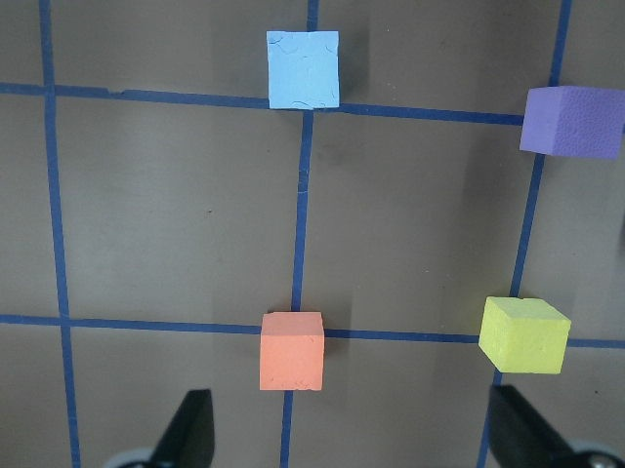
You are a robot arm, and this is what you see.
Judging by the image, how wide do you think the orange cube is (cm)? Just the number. 5.9
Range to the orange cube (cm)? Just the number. 43.1
